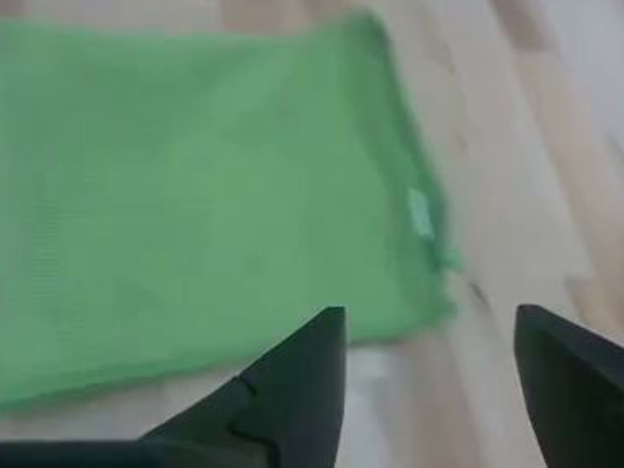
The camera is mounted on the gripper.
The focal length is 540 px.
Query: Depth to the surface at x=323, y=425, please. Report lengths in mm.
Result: In this image, the depth of the surface at x=323, y=425 is roughly 81 millimeters.
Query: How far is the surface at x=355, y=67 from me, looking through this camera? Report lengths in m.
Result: From where the picture was taken, the surface at x=355, y=67 is about 0.297 meters away.
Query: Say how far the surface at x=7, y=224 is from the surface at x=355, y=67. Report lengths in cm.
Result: The distance from the surface at x=7, y=224 to the surface at x=355, y=67 is 18.2 centimeters.
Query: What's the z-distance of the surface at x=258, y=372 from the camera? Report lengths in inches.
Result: Along the camera's viewing axis, the surface at x=258, y=372 is 3.0 inches out.
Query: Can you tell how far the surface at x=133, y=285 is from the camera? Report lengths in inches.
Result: Looking through the camera, the surface at x=133, y=285 is about 9.0 inches away.
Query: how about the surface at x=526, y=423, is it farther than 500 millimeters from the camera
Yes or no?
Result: No
